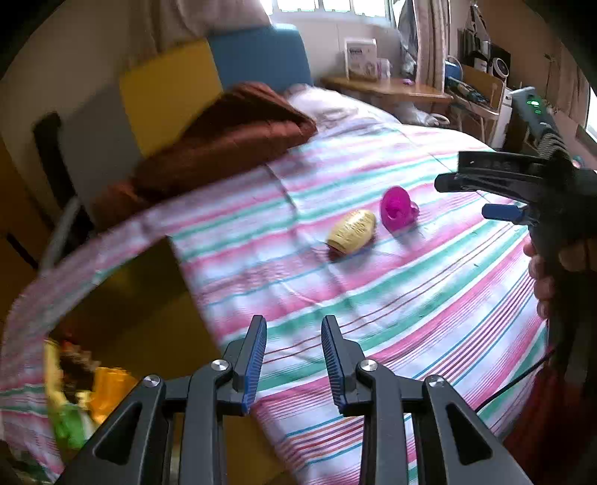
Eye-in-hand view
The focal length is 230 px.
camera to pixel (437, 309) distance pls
Roughly 20 centimetres from the viewpoint.
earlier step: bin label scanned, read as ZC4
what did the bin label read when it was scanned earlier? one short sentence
The bin label read ZC4.
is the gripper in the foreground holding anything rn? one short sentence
No, its jaws are open and empty.
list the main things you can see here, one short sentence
There's a bed with a striped cover, a purple object, a yellowish object, a brown bundled cloth, an open box, a wooden table and a second gripper held by a hand.
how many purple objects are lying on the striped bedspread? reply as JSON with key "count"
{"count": 1}
